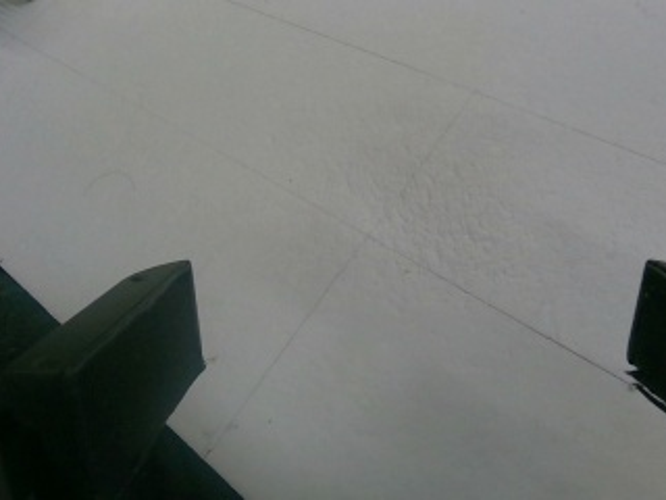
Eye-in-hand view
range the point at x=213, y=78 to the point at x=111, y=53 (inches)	3.2
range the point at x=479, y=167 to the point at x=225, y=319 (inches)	5.1
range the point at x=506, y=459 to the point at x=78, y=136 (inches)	10.7
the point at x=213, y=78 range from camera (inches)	10.4
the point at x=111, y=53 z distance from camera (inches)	11.7
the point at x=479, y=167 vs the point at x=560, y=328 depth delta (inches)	1.5
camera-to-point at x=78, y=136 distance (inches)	10.6
